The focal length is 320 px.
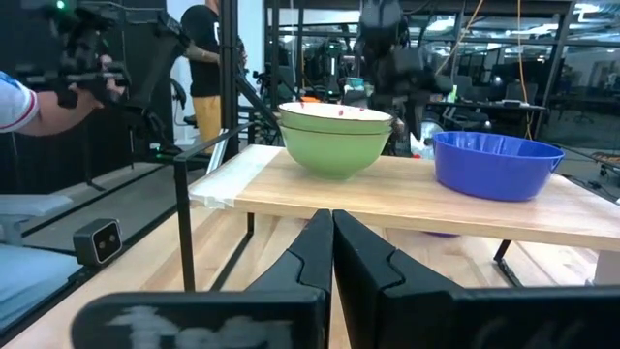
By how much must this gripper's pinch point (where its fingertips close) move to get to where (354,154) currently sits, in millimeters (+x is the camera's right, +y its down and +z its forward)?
(31, -38, 184)

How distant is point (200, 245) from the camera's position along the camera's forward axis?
464 mm

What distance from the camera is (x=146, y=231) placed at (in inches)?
19.63

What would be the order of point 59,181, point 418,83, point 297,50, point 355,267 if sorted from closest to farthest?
1. point 355,267
2. point 418,83
3. point 59,181
4. point 297,50

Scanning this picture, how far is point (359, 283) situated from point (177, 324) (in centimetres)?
5.0

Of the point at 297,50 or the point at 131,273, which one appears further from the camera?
the point at 297,50

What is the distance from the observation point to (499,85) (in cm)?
317.3

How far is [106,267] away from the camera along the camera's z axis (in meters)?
0.411

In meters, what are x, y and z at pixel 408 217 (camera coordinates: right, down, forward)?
(0.081, 0.034, 0.257)

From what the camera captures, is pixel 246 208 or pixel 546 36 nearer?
pixel 246 208

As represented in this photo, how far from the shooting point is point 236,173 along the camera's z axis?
0.334 m

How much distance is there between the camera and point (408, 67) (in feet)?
1.581

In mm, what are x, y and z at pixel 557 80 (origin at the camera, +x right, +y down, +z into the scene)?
(2479, -944, 3115)

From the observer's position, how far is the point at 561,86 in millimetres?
3121

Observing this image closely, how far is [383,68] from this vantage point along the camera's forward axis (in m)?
0.496

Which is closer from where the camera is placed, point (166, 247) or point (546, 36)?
point (166, 247)

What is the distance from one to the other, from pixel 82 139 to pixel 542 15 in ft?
13.297

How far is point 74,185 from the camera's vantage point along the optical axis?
2024 mm

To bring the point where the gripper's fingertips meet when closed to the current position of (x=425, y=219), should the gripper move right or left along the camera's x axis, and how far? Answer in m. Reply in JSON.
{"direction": "right", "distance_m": 0.084}

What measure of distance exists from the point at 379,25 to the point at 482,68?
323.9cm

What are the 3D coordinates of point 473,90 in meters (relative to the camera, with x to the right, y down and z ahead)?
(1.679, -0.869, 3.213)

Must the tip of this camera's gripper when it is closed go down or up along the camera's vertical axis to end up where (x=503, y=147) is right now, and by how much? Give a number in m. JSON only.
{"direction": "up", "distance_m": 0.050}

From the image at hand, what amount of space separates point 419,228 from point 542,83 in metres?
3.772

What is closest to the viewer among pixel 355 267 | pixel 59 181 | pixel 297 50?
pixel 355 267

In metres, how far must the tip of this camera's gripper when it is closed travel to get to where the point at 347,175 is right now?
0.218

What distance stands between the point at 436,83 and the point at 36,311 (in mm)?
601

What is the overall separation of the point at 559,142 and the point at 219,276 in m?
3.976
